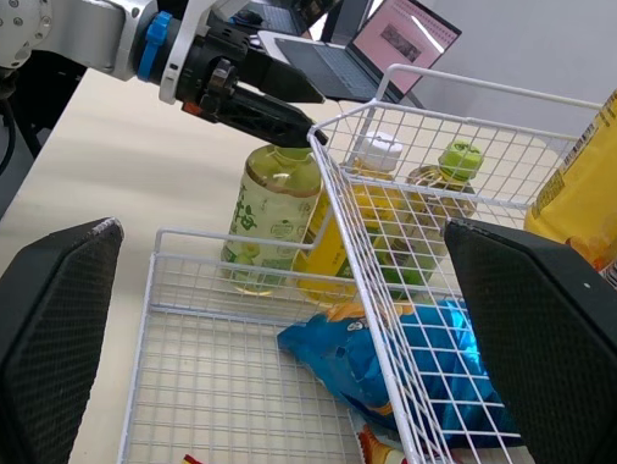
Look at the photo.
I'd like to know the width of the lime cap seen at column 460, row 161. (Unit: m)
Approximately 0.028m
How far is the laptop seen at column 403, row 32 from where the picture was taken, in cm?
Approximately 117.2cm
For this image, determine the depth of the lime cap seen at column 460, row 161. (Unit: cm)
Approximately 35.1cm
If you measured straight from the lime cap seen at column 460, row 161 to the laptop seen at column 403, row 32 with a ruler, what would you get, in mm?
Approximately 924mm
